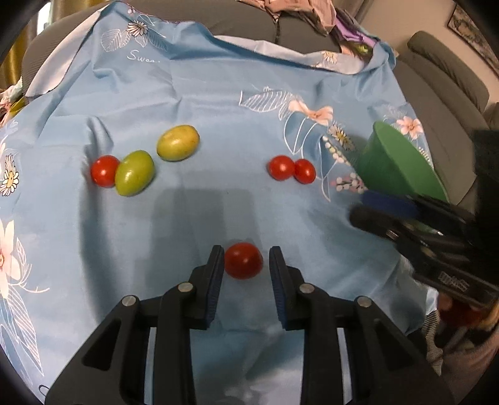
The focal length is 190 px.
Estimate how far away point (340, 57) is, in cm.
43.9
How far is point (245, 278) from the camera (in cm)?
13.3
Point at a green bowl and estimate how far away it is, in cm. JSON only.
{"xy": [390, 166], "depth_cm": 17.4}
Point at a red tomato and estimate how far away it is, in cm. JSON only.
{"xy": [243, 258], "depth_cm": 13.0}
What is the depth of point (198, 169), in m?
0.189
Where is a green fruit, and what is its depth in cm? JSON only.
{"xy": [134, 174], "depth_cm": 13.9}
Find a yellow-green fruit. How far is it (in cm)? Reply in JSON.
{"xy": [179, 142], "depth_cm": 16.8}
